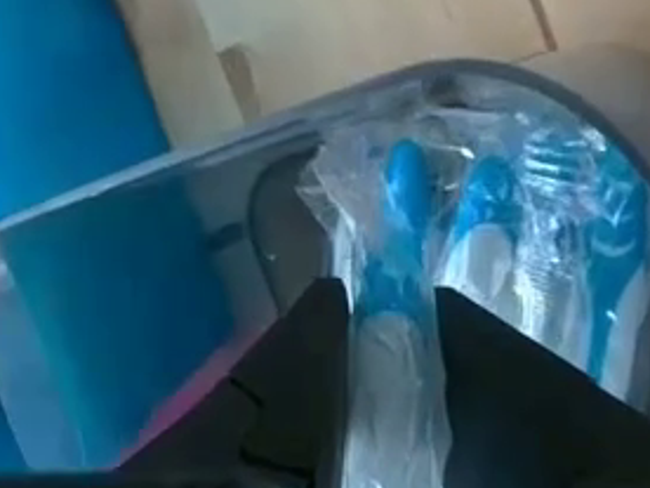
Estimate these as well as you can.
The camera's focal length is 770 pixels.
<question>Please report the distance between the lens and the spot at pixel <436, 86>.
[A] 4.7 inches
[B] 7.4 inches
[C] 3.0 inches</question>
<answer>[A] 4.7 inches</answer>
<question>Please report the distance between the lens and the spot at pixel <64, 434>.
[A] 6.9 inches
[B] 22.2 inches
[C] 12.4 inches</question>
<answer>[A] 6.9 inches</answer>
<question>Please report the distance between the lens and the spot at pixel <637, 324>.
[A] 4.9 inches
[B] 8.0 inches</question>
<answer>[A] 4.9 inches</answer>
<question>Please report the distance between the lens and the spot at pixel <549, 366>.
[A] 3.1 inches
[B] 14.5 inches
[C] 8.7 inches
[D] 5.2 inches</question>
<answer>[A] 3.1 inches</answer>
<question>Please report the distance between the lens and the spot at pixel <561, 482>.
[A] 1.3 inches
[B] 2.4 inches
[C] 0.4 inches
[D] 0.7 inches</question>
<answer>[B] 2.4 inches</answer>
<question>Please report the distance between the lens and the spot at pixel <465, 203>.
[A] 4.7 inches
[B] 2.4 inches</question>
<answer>[A] 4.7 inches</answer>
